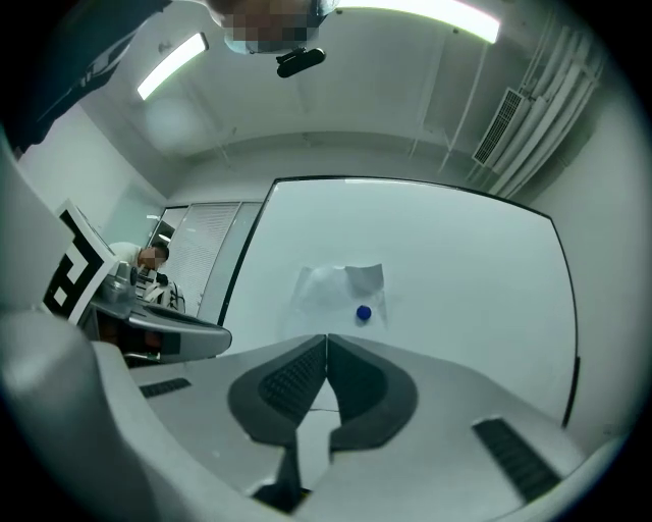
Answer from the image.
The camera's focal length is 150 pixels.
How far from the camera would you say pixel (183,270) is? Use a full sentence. Pixel (183,270) is at a depth of 60 inches.
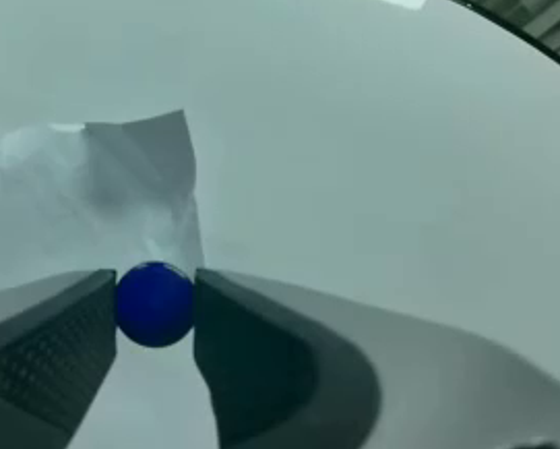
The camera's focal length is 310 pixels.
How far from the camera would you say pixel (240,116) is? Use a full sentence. Pixel (240,116) is at a depth of 9 inches.
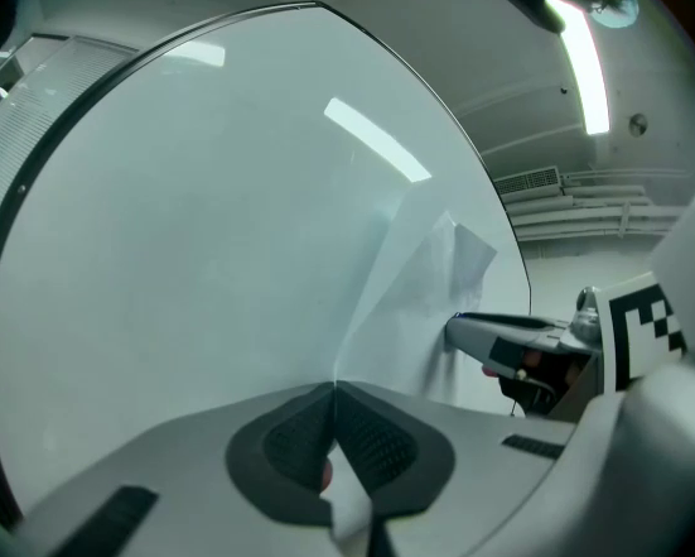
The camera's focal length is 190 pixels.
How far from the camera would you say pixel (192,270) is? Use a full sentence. Pixel (192,270) is at a depth of 3 inches.
